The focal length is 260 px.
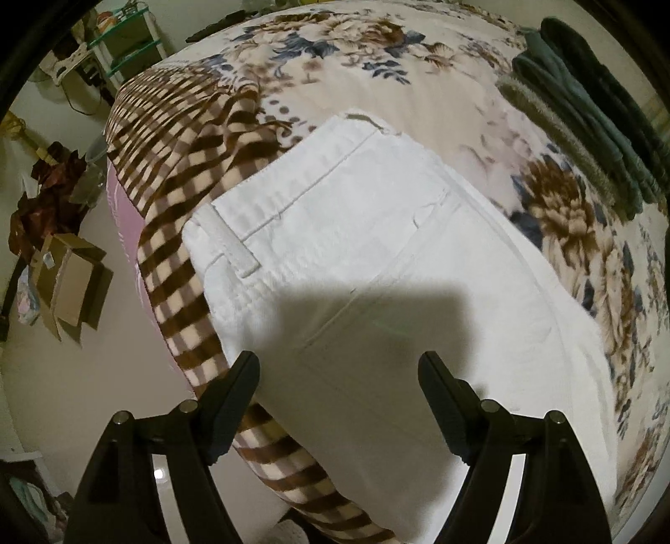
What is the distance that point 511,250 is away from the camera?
16.8cm

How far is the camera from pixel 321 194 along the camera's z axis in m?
0.165

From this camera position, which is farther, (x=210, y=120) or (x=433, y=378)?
(x=210, y=120)

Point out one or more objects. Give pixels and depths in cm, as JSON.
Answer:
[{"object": "white pants", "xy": [377, 268], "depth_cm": 15.8}, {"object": "floral blanket", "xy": [419, 71], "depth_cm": 24.0}]

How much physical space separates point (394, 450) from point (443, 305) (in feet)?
0.323

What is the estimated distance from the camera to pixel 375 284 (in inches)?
6.11

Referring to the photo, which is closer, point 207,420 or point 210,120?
point 207,420

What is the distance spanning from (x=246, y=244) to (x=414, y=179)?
4.95 inches

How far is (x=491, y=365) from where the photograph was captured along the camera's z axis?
152 millimetres

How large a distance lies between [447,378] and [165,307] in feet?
0.653

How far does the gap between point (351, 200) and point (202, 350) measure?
150mm

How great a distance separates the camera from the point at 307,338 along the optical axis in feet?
0.472

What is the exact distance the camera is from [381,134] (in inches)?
7.05

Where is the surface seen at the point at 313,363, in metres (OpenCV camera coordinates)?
(-0.013, 0.046, 0.141)

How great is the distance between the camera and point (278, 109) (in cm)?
21.5

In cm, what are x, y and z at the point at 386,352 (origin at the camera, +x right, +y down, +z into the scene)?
(2.9, 4.0, 14.7)

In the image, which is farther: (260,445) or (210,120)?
(210,120)

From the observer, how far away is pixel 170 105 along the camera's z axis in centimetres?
23.2
